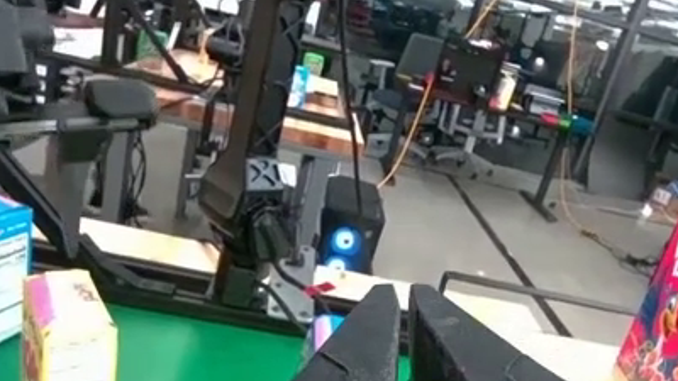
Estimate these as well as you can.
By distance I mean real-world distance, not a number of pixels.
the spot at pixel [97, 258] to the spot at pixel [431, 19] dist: 3.87m
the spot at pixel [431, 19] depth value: 4.08m
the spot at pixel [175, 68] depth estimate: 1.68m
